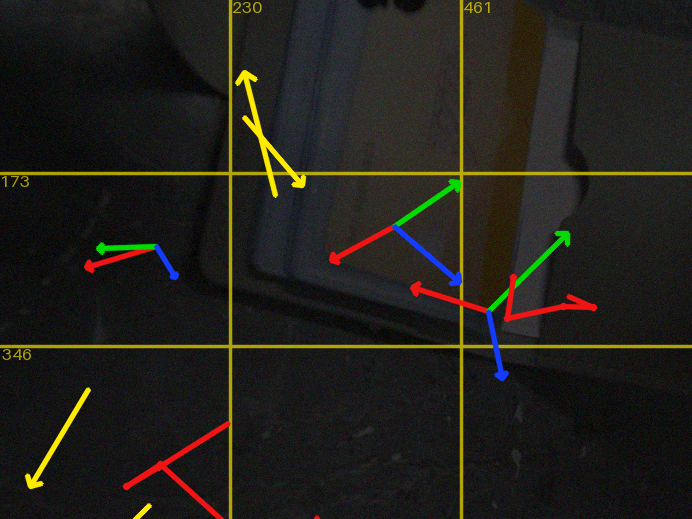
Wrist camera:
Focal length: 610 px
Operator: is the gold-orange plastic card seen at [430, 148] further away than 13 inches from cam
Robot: No.
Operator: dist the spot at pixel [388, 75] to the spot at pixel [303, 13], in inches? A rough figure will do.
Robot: Just about 1 inch.
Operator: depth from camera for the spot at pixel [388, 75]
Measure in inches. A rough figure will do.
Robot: Looks like 6 inches.
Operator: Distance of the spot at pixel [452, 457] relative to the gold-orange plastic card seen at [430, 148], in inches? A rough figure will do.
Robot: About 3 inches apart.
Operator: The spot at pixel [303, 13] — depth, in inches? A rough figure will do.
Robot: Estimated at 6 inches.
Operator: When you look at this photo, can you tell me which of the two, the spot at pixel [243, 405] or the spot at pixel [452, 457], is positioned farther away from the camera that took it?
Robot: The spot at pixel [452, 457] is the more distant one.
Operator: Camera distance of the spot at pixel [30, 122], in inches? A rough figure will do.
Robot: About 5 inches.
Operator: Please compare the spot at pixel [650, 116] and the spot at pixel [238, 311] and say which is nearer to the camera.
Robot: The spot at pixel [238, 311], I think.
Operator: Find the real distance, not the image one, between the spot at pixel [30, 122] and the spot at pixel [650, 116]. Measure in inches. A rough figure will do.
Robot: Somewhere around 7 inches.
